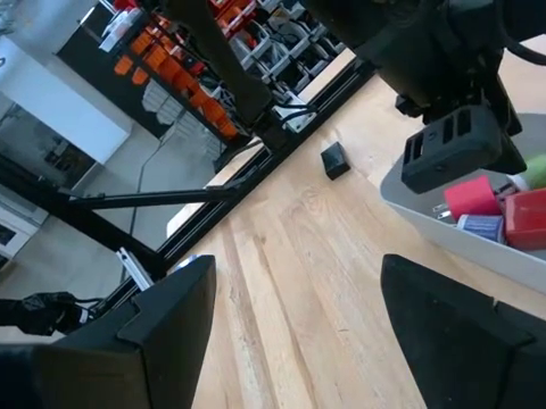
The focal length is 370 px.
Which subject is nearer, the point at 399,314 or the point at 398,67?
the point at 399,314

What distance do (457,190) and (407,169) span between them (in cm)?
16.0

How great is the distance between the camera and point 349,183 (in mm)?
536

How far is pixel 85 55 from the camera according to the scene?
375.5 centimetres

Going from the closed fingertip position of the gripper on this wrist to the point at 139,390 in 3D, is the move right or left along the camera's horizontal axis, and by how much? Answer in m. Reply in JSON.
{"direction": "left", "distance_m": 0.028}

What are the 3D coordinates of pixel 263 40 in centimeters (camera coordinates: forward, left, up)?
(222.1, 6.0, 99.1)

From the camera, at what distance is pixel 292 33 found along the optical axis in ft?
7.448

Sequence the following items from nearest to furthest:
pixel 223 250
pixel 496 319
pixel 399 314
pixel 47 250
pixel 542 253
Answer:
pixel 496 319 → pixel 399 314 → pixel 542 253 → pixel 223 250 → pixel 47 250

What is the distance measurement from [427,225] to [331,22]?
0.635 ft

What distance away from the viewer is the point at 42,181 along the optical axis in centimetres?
62.4

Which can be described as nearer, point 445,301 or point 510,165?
point 445,301

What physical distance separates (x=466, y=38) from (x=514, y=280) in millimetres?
201

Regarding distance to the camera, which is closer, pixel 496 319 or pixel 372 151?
pixel 496 319

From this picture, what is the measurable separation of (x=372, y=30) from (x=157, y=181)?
4.144 metres

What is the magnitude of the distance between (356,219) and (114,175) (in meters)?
5.013

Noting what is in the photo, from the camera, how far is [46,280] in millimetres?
4245

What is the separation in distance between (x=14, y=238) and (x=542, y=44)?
5894 mm

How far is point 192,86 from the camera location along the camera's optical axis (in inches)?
107.66

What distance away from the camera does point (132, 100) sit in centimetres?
409.5

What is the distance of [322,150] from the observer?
63.7 centimetres

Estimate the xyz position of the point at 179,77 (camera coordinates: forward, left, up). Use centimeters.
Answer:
(268.6, 69.1, 93.2)

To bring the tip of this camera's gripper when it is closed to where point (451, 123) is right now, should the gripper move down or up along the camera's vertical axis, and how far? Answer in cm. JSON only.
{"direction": "up", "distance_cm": 6.7}

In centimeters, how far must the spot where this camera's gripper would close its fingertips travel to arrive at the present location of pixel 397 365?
27.6

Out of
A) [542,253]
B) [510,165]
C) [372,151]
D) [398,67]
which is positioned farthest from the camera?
[372,151]

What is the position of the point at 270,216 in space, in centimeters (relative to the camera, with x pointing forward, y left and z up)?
(62.6, 0.5, -2.0)

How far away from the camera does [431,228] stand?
1.099 feet

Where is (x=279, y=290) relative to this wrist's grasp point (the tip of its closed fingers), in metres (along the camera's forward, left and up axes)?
(0.392, -0.001, -0.097)
